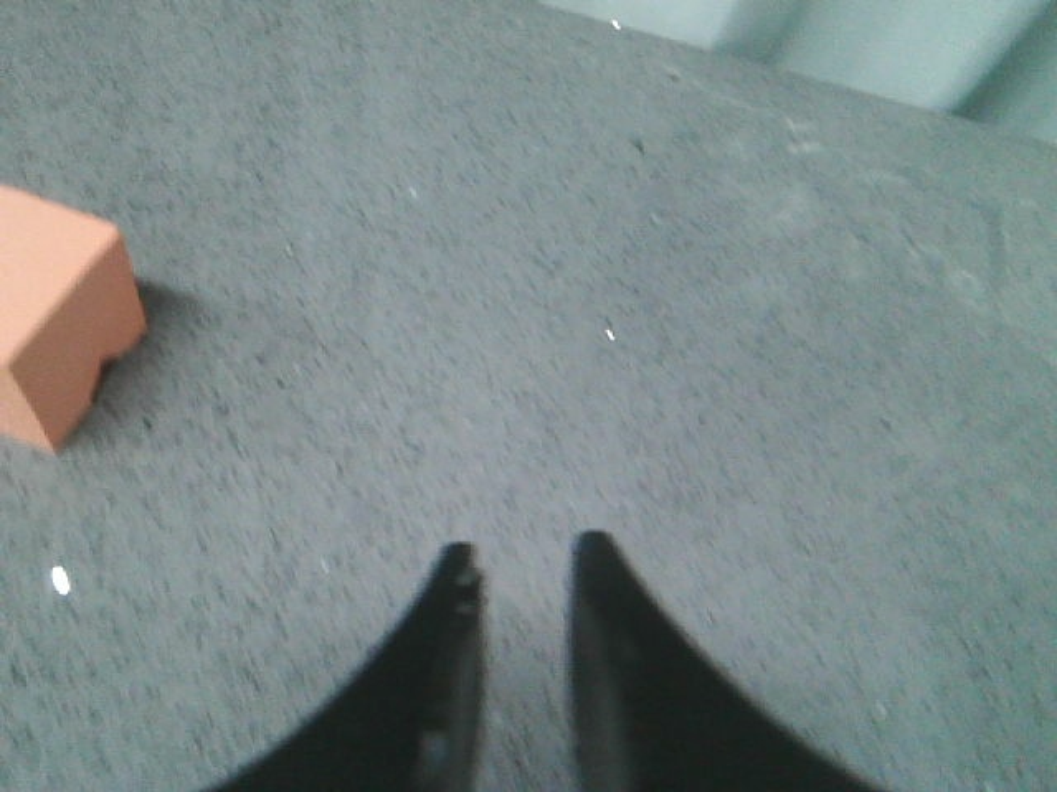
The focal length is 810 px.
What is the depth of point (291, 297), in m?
0.347
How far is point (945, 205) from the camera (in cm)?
49.4
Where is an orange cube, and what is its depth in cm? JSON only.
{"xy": [71, 309], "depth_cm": 26.0}
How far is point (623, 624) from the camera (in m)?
0.087
